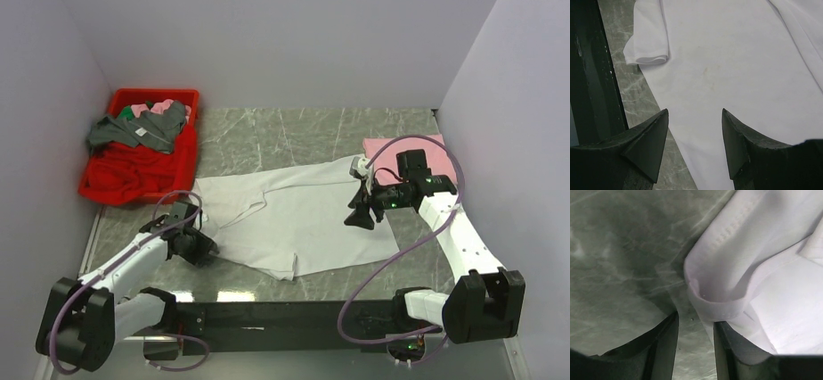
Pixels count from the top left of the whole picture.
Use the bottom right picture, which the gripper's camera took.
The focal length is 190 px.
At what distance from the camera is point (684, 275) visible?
0.398 ft

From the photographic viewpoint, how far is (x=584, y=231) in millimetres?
90

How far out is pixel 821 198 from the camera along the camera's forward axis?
11.2cm

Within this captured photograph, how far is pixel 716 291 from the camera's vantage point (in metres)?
0.132

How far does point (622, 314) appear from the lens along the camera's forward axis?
0.436 feet

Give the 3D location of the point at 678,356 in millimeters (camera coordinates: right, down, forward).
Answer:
(-19, 74, 196)

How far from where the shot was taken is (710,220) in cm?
10.3

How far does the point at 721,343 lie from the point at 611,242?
0.072 metres

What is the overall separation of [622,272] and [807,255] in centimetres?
12.8

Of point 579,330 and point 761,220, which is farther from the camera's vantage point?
point 579,330

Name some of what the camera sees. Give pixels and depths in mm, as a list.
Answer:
- rolled white hem (718, 306): 133 mm

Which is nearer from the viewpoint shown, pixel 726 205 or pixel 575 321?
pixel 726 205

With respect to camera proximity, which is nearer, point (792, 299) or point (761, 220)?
point (761, 220)

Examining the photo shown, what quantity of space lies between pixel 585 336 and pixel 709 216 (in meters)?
0.117

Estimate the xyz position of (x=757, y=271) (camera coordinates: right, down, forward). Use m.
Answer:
(0.043, -0.010, 0.136)

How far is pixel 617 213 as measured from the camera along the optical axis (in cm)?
8.9

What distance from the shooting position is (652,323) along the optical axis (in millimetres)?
148
